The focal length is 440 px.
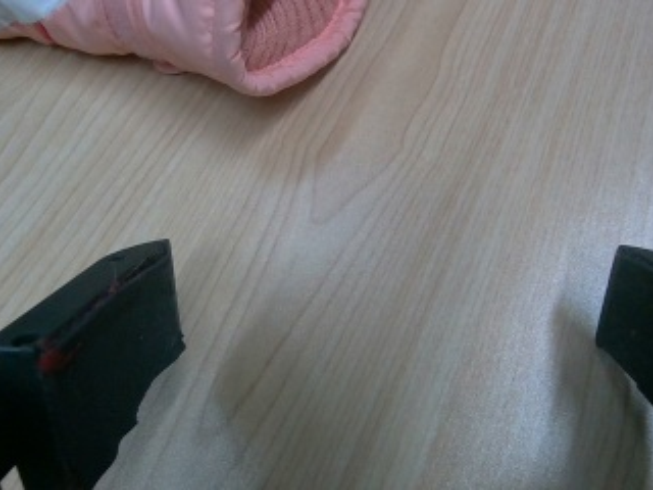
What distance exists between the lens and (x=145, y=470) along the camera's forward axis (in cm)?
10.1

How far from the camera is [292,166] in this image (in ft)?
0.435

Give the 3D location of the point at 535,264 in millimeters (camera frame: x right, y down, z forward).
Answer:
(51, 5, 105)

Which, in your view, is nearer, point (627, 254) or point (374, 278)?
point (627, 254)

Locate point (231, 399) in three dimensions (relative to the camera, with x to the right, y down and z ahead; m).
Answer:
(-0.022, 0.036, 0.104)

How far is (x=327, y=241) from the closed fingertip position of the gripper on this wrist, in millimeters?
18

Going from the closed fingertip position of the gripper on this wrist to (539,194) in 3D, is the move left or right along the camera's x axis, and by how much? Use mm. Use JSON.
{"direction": "right", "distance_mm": 41}

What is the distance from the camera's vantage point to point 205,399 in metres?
0.106

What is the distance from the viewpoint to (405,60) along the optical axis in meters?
0.145

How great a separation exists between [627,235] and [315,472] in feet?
0.302

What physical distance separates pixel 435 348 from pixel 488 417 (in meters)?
0.018

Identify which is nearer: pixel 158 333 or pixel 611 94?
pixel 158 333

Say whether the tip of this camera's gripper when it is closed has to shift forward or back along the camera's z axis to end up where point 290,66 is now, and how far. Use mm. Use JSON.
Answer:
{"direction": "forward", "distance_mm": 22}

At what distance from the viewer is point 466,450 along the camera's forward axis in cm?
9.0

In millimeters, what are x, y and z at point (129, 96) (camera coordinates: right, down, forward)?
(-70, -53, 161)

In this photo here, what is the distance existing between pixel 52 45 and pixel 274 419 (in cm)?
17.6

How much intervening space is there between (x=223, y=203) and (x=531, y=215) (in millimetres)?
85

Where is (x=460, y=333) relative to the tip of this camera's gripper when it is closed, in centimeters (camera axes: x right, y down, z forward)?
(1.6, 1.3, -1.1)

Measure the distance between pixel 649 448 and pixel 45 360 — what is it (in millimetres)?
107

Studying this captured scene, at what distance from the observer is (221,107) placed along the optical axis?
0.492 feet

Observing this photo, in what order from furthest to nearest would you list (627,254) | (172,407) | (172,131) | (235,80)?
(172,131) > (235,80) > (172,407) > (627,254)

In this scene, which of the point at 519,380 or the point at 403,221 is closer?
the point at 519,380

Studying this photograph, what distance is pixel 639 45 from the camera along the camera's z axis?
130 millimetres

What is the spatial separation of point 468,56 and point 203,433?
0.437 ft

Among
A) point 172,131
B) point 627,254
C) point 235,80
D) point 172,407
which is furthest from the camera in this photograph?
point 172,131

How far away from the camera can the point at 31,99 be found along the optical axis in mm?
170

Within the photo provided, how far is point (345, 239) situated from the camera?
0.118 m
